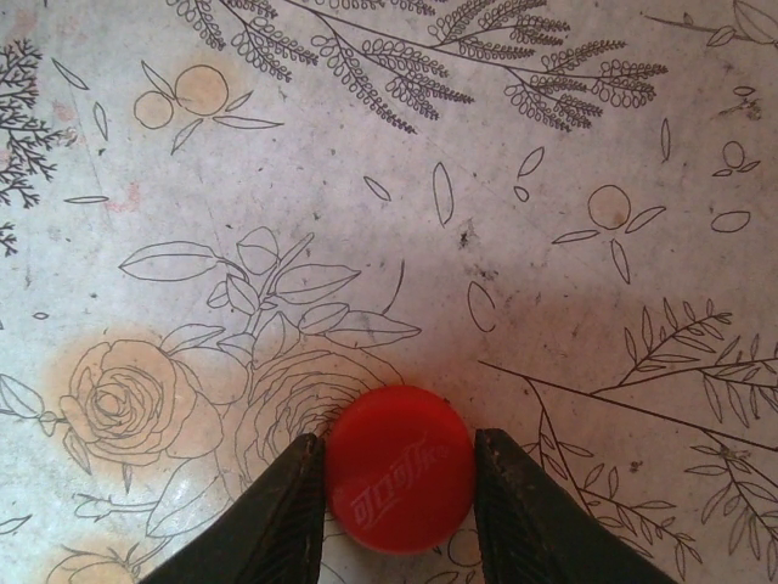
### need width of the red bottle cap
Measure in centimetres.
3 cm

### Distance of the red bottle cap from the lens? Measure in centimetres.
9 cm

